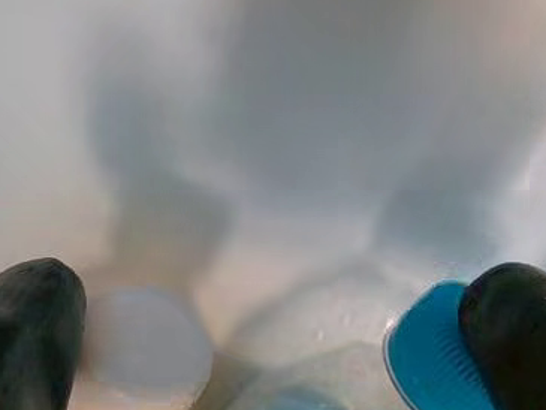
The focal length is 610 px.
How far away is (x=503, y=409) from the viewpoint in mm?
88

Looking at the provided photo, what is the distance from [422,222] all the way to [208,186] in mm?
46

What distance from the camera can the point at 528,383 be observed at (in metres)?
0.083

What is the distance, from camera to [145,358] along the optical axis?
103 mm

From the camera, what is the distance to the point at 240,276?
0.140 m

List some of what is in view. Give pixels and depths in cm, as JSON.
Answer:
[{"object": "blue cap", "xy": [437, 359], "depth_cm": 9.9}]

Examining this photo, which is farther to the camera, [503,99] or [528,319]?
[503,99]

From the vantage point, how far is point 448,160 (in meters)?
0.122

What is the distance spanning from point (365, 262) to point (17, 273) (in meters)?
0.078

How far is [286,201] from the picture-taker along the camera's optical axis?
0.132 meters

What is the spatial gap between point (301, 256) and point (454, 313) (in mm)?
45

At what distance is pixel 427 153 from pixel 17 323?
0.272ft

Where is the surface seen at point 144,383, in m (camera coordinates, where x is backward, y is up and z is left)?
(-0.101, -0.031, 0.022)

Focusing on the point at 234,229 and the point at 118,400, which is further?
the point at 234,229

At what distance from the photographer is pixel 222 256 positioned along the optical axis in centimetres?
14.0

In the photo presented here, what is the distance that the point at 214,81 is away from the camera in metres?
0.116

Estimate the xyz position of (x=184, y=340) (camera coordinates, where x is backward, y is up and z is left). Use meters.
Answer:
(-0.107, -0.024, 0.016)
